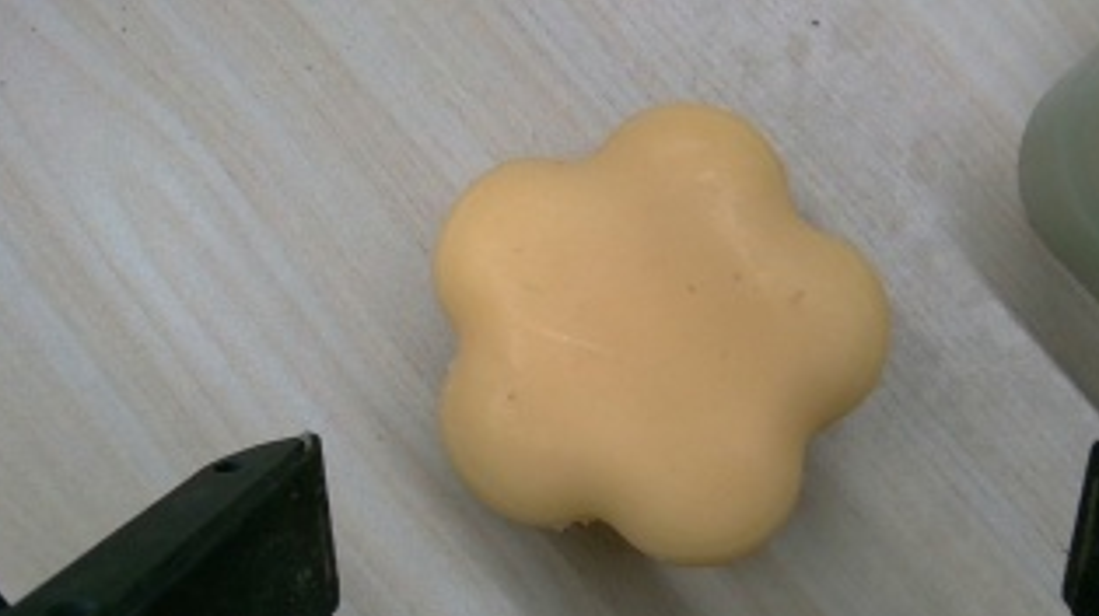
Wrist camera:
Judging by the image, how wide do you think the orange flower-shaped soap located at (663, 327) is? Approximately 2.2in
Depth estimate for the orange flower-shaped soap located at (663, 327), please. Approximately 3.8in
